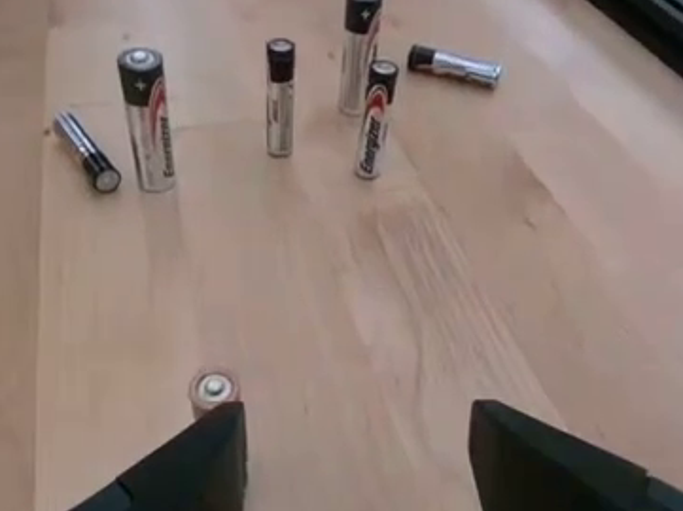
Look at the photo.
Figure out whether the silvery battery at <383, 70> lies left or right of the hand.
right
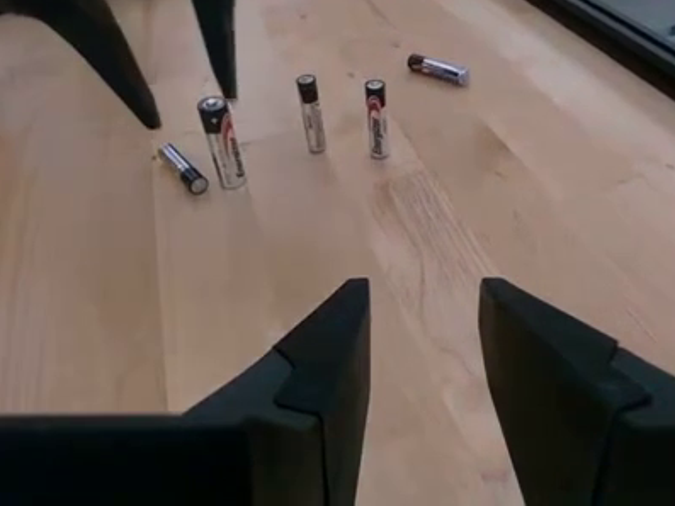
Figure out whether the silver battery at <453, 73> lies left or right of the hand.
right
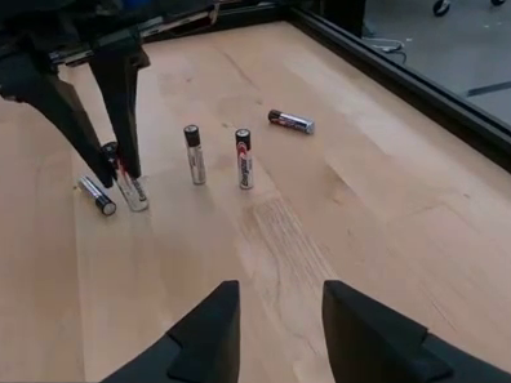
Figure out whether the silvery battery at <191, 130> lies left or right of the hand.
left
